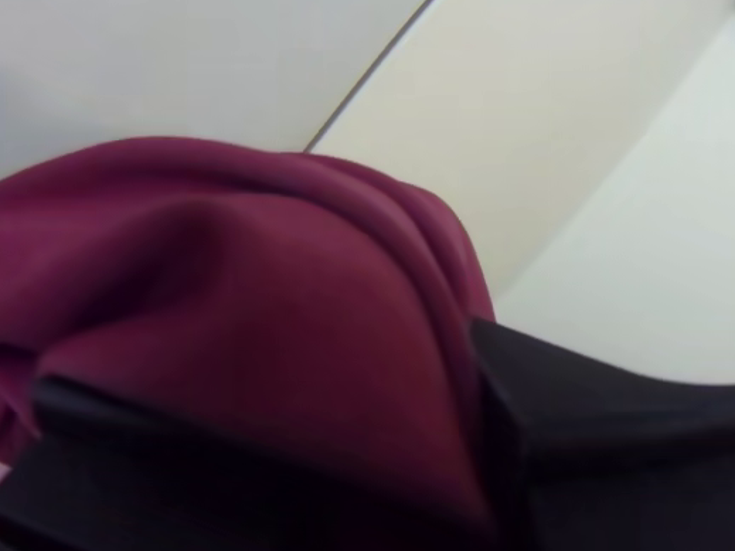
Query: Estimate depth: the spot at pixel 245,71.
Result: about 461 mm
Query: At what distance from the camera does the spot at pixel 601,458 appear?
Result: about 41 mm
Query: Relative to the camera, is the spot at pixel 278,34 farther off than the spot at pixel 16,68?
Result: yes
